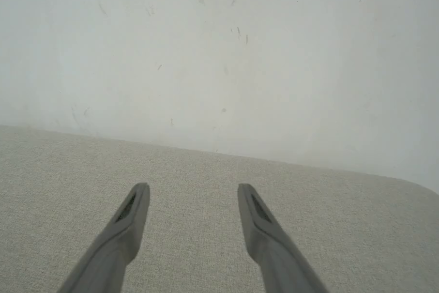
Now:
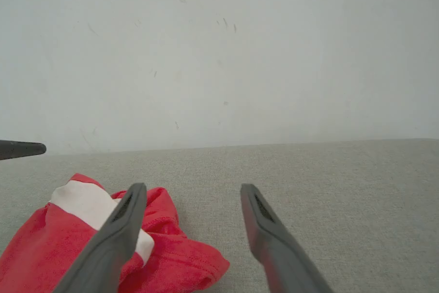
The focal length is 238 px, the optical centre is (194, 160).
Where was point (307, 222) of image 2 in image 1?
hidden
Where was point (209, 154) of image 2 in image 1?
[200, 160]
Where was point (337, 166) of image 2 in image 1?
[319, 194]
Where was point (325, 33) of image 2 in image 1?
[330, 63]
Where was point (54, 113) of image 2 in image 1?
[46, 85]
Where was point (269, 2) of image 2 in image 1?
[285, 22]
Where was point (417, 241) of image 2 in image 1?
[379, 281]
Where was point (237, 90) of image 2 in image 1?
[237, 99]
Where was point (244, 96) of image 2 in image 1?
[243, 107]
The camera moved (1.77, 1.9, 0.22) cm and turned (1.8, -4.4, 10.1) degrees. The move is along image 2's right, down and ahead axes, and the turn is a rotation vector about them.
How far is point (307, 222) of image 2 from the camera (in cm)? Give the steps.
Match in image 1: hidden, so can't triangulate
Depth by eye ≈ 26.6 cm
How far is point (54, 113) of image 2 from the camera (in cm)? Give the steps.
Match in image 1: (46, 85)
Lens distortion: small
With the camera's turn undone = (46, 85) rotated by (-1.8, 4.4, -10.1) degrees = (62, 120)
Shift in x = 62 - 54 = 8 px, too small to triangulate
Depth by eye ≈ 62.4 cm
